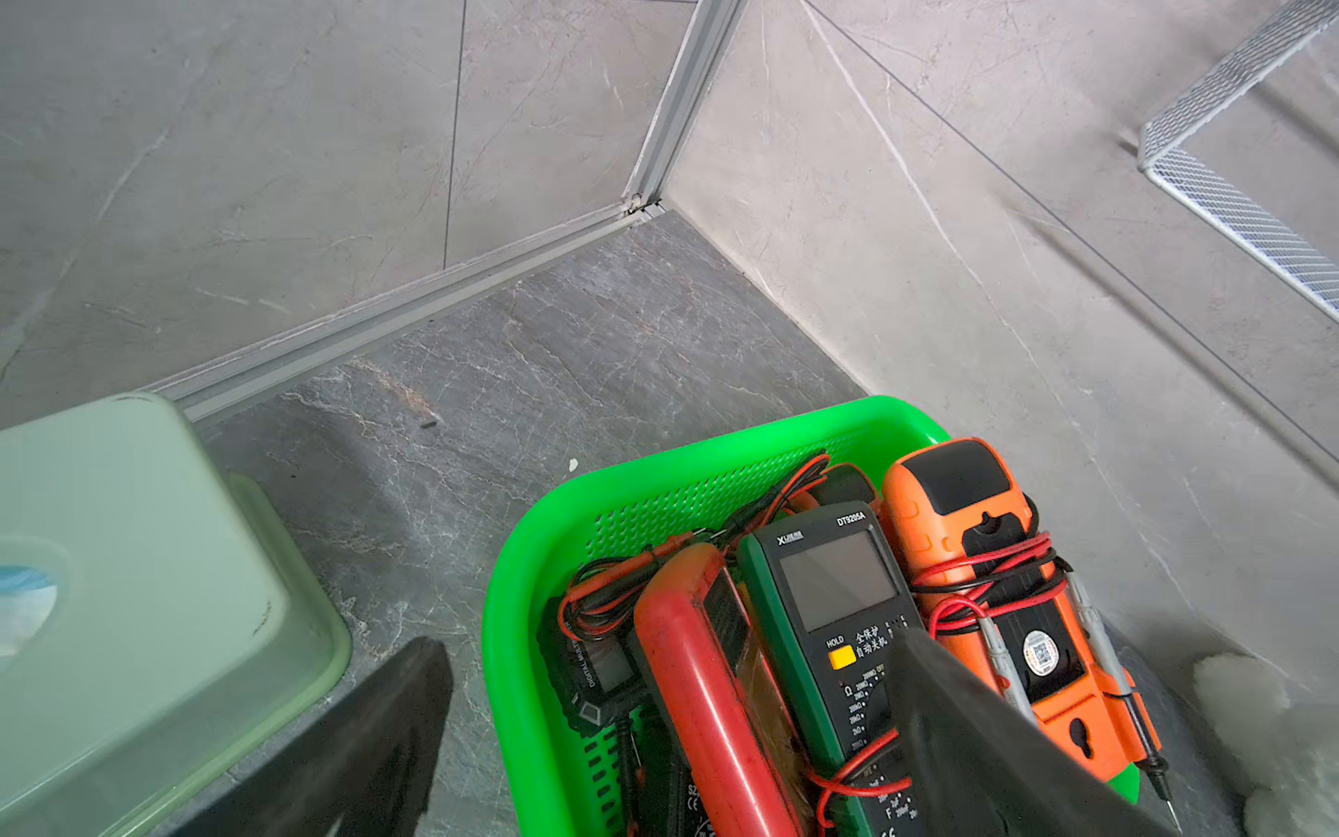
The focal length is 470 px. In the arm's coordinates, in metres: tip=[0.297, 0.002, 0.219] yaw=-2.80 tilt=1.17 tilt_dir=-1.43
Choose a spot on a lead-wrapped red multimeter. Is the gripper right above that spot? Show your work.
Lead-wrapped red multimeter: at (694, 649)
Going straight down, the gripper lands at: (540, 722)
Offset right in the picture ≈ 0.056 m
Offset up in the picture ≈ 0.024 m
Picture right, in the arm's axes = (cos(yaw), sin(yaw)) = (cos(-2.80), sin(-2.80)) = (-0.942, -0.335)
Picture up, in the arm's axes = (-sin(yaw), cos(yaw)) = (0.335, -0.942)
Move = offset right × picture right + offset up × picture up = 0.056 × (-0.942, -0.335) + 0.024 × (0.335, -0.942) = (-0.045, -0.041) m
New position = tip + move = (0.297, 0.002) + (-0.045, -0.041) = (0.252, -0.039) m
Distance to move = √((-0.045)² + (-0.041)²) = 0.061 m
Lined up (within 0.02 m)? 0.061 ≥ 0.02, so no
